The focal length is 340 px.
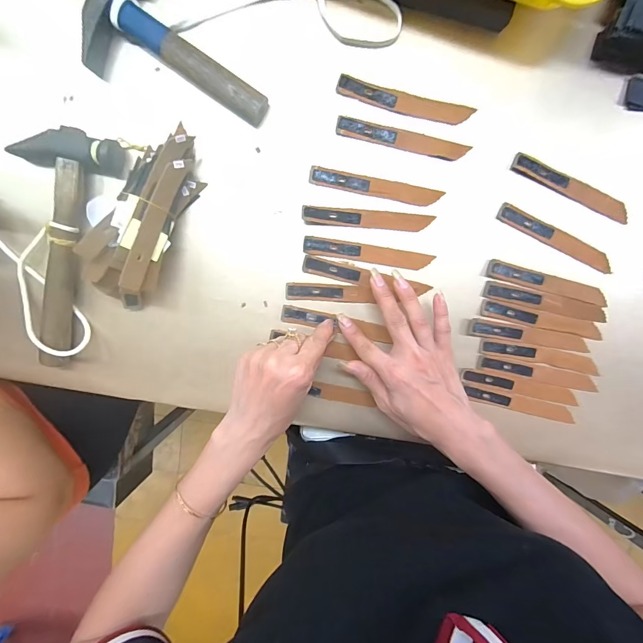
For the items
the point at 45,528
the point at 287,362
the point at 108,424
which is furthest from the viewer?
the point at 108,424

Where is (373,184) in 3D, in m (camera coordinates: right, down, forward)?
(0.049, -0.128, 0.325)

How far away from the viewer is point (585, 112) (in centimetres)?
31.4

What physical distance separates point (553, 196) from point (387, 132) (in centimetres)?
16.9

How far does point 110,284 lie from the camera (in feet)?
1.002

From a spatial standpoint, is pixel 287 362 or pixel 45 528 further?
pixel 45 528

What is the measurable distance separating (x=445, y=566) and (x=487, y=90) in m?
0.379

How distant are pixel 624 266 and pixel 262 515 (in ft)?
1.705

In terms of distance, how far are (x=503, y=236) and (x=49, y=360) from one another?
1.488 ft

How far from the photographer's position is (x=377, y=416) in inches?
13.94

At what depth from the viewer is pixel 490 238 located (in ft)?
1.062

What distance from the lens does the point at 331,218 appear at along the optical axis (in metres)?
0.331

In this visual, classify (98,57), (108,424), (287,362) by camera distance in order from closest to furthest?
(287,362) < (98,57) < (108,424)

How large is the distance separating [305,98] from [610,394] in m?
0.422

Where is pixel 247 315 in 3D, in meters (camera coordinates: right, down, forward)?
(-0.074, -0.006, 0.350)

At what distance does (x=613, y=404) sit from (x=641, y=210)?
0.196 meters

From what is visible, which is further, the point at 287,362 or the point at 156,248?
the point at 156,248

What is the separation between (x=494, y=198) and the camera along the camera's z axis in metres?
0.323

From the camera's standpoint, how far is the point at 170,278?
347 mm

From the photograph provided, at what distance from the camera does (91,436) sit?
21.43 inches

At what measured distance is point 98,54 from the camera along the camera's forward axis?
31.0 centimetres

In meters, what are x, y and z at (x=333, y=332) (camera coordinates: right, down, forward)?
(0.013, 0.012, 0.342)

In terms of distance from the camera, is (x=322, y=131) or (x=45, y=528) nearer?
(x=322, y=131)
